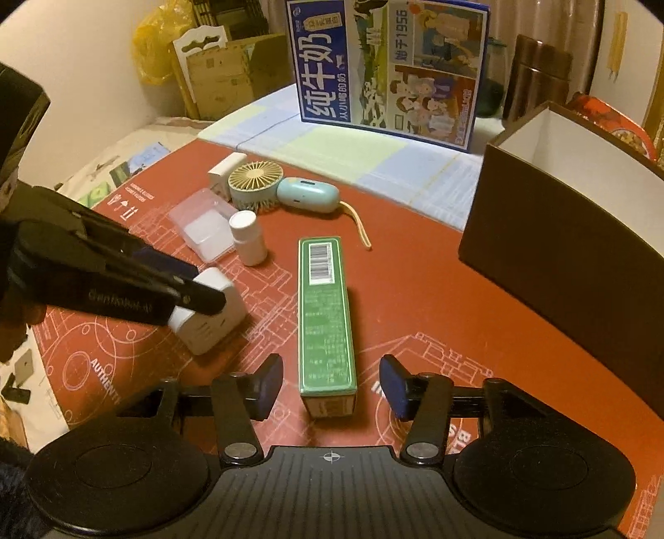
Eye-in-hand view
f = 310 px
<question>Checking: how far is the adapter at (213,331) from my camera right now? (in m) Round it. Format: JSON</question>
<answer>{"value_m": 0.22}</answer>
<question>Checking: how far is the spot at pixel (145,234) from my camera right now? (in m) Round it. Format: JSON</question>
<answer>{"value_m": 0.33}</answer>
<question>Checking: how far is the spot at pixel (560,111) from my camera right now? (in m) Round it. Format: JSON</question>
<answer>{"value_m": 0.27}</answer>
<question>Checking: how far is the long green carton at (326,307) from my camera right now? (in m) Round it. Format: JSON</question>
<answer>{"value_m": 0.18}</answer>
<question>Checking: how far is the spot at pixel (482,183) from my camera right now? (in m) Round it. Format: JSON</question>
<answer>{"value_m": 0.21}</answer>
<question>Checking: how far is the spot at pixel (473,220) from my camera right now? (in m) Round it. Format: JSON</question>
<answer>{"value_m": 0.23}</answer>
